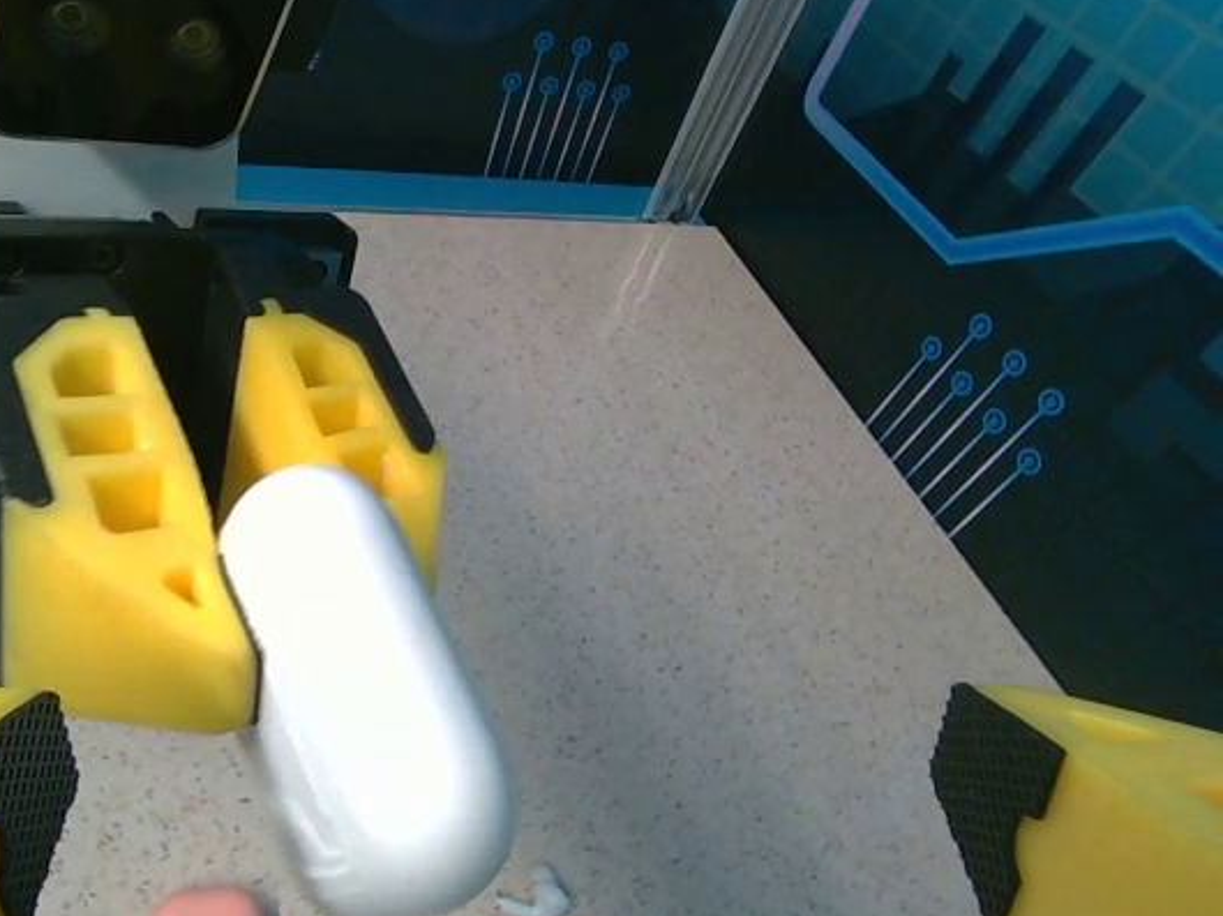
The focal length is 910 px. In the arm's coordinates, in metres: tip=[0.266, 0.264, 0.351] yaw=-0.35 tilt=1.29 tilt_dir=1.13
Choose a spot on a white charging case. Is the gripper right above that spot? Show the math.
White charging case: at (379, 753)
Where the gripper would land: (457, 804)
Offset right in the image ≈ -0.010 m
Offset up in the image ≈ 0.006 m
Image right, in the arm's axes = (cos(yaw), sin(yaw)) = (cos(-0.35), sin(-0.35)) = (0.939, -0.343)
Image up, in the arm's axes = (-sin(yaw), cos(yaw)) = (0.343, 0.939)
Move = offset right · image right + offset up · image up = -0.010 · (0.939, -0.343) + 0.006 · (0.343, 0.939) = (-0.007, 0.009) m
Target = tip + move = (0.266, 0.264) + (-0.007, 0.009) = (0.259, 0.273) m
Length of the move = √((-0.007)² + 0.009²) = 0.011 m
Lined up (within 0.02 m)? 0.011 < 0.02, so yes
